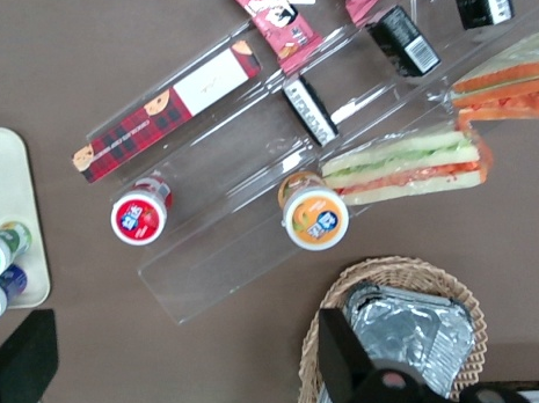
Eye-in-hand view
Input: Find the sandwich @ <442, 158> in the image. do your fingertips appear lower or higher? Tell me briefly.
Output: In the image, the fingertips appear lower than the sandwich @ <442, 158>.
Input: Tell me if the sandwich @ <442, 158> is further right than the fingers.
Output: Yep
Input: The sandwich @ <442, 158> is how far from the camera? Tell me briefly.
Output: 359 mm.
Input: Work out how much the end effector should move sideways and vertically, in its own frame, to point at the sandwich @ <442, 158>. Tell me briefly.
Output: Shift 189 mm right and 28 mm up.
